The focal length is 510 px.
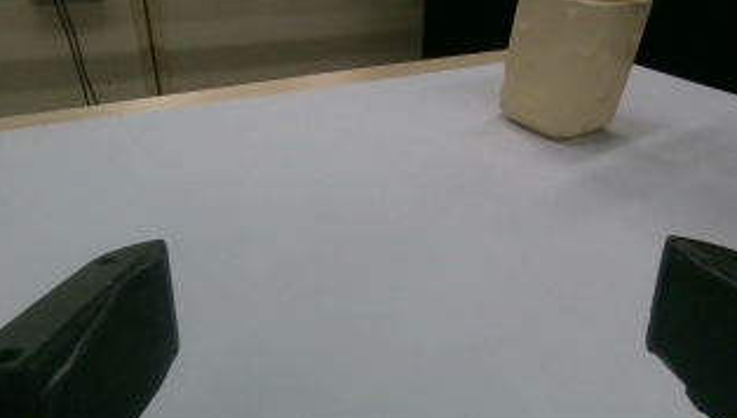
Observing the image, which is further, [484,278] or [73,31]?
[73,31]

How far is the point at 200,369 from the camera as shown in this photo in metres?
0.205

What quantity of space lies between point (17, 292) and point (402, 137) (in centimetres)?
28.1

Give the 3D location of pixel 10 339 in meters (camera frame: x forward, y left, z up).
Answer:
(0.060, 0.043, -0.016)

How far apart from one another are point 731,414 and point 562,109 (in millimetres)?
369

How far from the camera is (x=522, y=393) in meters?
0.205

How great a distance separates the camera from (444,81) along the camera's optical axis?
0.550m

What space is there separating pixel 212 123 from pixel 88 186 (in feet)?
0.397

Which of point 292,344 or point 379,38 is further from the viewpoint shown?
point 379,38

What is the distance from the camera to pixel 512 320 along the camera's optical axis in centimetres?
24.2

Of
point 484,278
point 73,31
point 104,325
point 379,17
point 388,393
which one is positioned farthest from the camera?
point 379,17

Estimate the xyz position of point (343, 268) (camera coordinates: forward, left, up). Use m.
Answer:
(0.267, 0.013, -0.032)

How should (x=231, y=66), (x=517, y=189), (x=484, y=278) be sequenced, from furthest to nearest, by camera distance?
(x=231, y=66)
(x=517, y=189)
(x=484, y=278)

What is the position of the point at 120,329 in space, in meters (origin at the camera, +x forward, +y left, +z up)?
(0.072, 0.036, -0.017)

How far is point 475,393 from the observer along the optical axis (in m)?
0.204

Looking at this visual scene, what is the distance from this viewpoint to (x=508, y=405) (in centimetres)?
20.0

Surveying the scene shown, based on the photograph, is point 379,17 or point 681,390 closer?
point 681,390

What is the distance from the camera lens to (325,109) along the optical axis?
457 mm

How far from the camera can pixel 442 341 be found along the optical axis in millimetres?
227

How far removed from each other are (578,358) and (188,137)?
12.17 inches

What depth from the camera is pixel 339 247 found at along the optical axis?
0.283m

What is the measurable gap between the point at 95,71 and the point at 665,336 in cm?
154.7

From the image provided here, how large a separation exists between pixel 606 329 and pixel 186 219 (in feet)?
0.761
